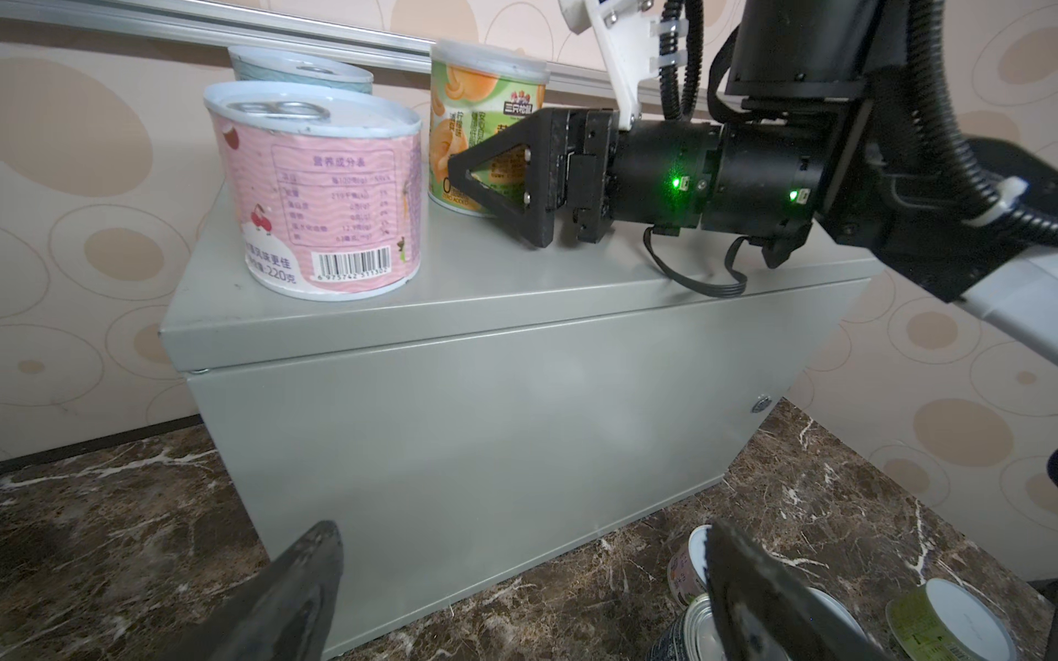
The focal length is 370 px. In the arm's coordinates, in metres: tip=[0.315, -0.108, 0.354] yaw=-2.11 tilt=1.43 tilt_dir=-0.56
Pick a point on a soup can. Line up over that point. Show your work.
Soup can: pixel (486, 84)
Spot straight below the gripper: below the picture
Error right in the picture ≈ -0.030 m
Error up in the picture ≈ 0.207 m
Picture right, in the arm's axes = (cos(yaw), sin(yaw)) = (cos(-2.11), sin(-2.11)) = (-0.513, -0.858)
Picture up, in the arm's axes = (-sin(yaw), cos(yaw)) = (0.858, -0.513)
Move = error right × picture right + error up × picture up = -0.030 × (-0.513, -0.858) + 0.207 × (0.858, -0.513) = (0.193, -0.080) m
New position = tip + move = (0.315, -0.108) + (0.193, -0.080) = (0.508, -0.188) m
Distance to move = √(0.193² + (-0.080)²) = 0.209 m
Lined up to begin with (within 0.02 m)? 0.209 ≥ 0.02, so no
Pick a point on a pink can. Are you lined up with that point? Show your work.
Pink can: pixel (317, 147)
Spot straight below the gripper: below the picture
Error right in the picture ≈ -0.077 m
Error up in the picture ≈ 0.087 m
Picture right, in the arm's axes = (cos(yaw), sin(yaw)) = (cos(-2.11), sin(-2.11)) = (-0.513, -0.858)
Picture up, in the arm's axes = (-sin(yaw), cos(yaw)) = (0.858, -0.513)
Move = error right × picture right + error up × picture up = -0.077 × (-0.513, -0.858) + 0.087 × (0.858, -0.513) = (0.114, 0.021) m
New position = tip + move = (0.315, -0.108) + (0.114, 0.021) = (0.429, -0.087) m
Distance to move = √(0.114² + 0.021²) = 0.116 m
Lined up (within 0.02 m)? 0.116 ≥ 0.02, so no
